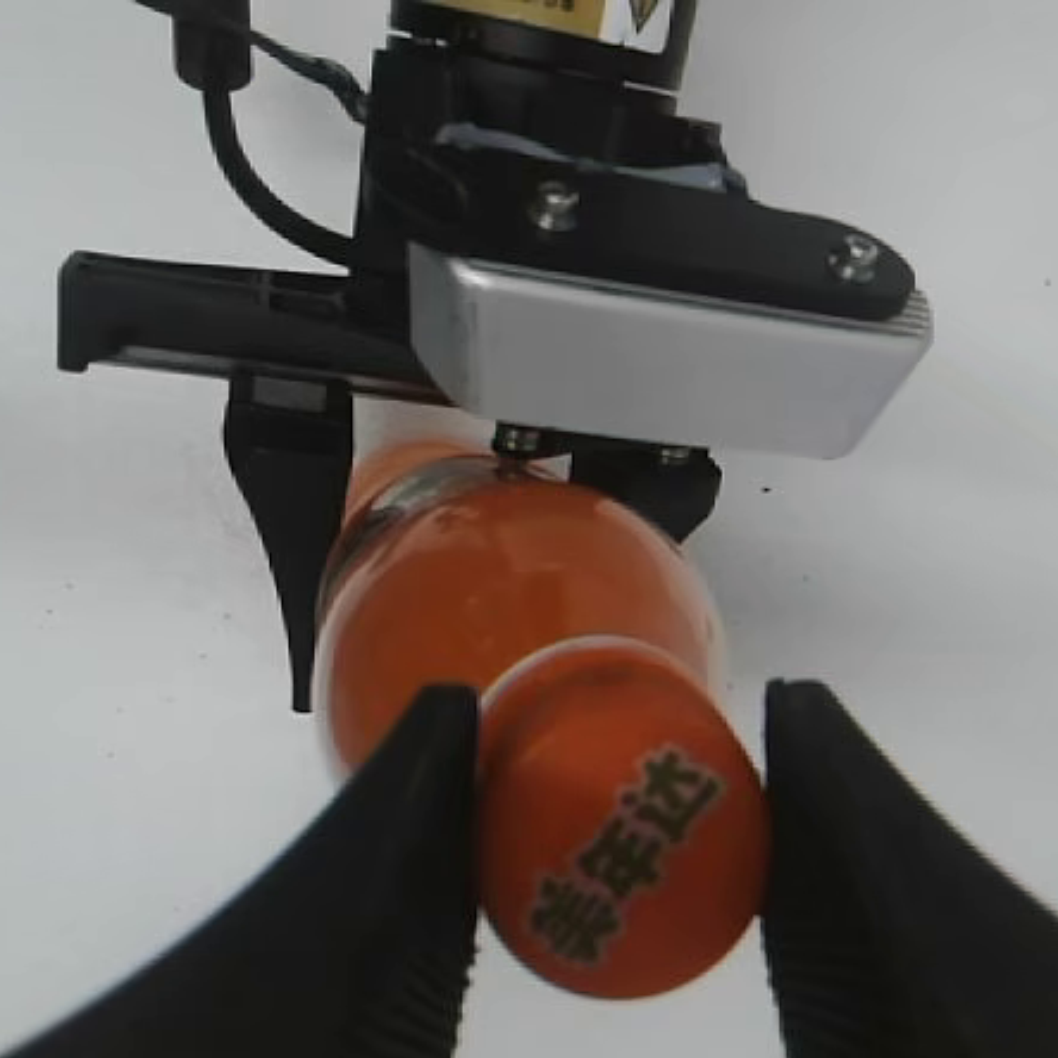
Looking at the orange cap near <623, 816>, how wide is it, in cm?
2.7
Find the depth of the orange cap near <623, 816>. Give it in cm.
10.6
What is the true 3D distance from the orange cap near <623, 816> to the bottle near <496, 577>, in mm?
56
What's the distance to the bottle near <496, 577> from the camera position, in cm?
15.6
